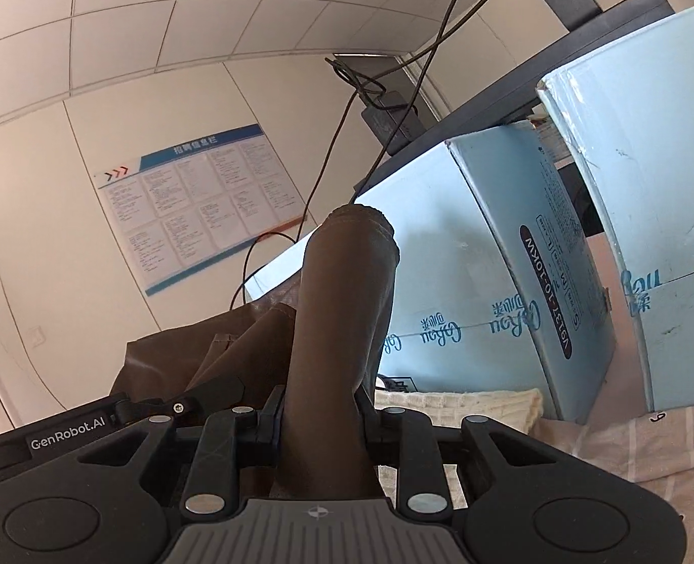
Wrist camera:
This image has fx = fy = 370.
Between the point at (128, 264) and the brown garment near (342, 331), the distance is 6.4 ft.
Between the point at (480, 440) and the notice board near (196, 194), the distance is 7.3 ft.
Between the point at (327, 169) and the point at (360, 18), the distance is 4.9 ft.
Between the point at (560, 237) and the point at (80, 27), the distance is 7.3 ft.
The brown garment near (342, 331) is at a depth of 0.4 ft.
